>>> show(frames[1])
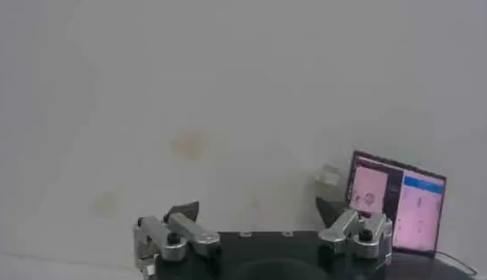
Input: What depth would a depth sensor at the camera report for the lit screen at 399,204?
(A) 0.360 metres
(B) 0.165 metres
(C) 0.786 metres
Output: (C)
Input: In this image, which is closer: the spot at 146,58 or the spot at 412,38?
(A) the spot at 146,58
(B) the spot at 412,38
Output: (A)
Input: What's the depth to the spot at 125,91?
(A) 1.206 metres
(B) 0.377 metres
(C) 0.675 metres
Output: (C)
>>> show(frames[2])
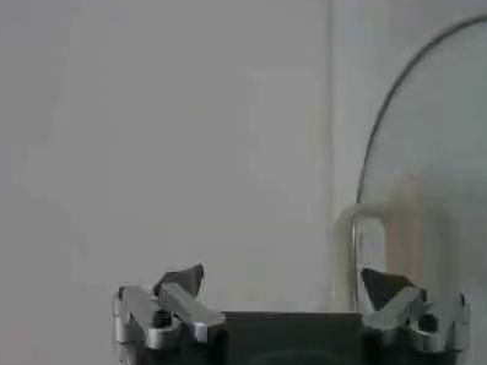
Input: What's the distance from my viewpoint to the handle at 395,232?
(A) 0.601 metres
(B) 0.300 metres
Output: (B)
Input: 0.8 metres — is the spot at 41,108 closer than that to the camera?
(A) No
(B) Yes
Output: (B)
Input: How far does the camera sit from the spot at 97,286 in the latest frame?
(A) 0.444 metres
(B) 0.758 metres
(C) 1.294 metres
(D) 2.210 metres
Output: (A)
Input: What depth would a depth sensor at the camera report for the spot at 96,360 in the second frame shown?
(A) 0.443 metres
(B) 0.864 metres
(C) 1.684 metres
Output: (A)
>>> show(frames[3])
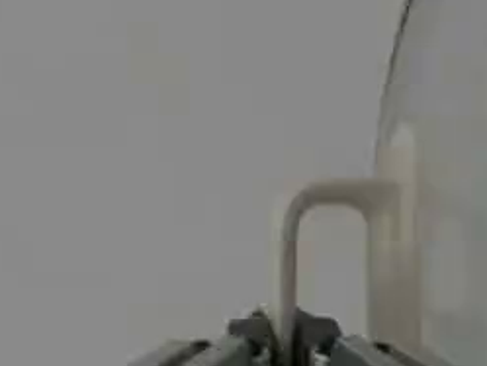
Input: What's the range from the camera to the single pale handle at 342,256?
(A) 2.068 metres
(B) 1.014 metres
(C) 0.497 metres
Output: (C)
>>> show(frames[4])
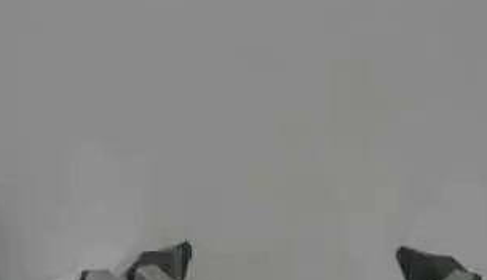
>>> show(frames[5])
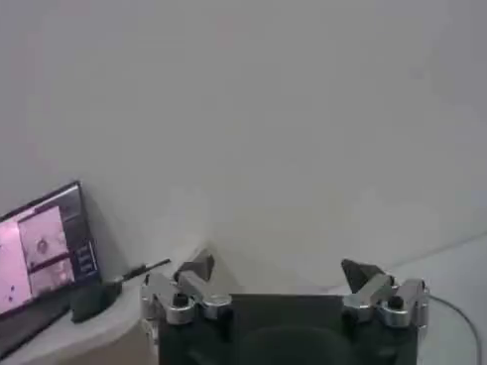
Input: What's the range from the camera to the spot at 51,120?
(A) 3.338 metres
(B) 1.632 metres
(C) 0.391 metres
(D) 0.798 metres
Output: (D)
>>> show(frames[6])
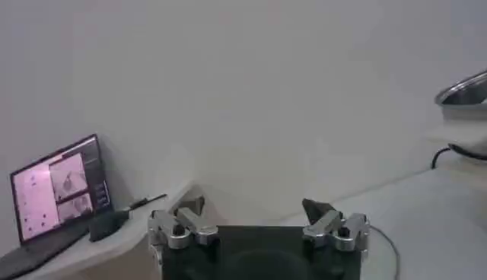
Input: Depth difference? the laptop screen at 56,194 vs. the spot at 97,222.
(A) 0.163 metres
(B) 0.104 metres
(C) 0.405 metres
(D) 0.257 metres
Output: (D)
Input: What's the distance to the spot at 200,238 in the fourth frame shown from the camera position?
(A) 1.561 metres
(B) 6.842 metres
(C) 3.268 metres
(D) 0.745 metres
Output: (D)
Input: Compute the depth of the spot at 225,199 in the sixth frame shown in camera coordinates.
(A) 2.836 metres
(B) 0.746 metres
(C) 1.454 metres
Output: (B)
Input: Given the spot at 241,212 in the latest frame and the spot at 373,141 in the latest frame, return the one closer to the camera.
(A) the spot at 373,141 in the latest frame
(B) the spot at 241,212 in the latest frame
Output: (A)
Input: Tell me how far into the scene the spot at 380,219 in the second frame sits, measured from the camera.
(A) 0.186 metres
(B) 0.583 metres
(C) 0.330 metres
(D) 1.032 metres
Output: (C)
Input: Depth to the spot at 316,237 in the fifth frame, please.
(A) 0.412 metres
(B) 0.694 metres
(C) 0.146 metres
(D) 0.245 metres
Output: (B)
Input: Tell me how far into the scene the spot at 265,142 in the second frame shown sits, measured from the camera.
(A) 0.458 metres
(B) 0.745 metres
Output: (A)
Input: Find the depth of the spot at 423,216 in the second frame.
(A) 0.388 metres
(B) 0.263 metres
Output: (B)
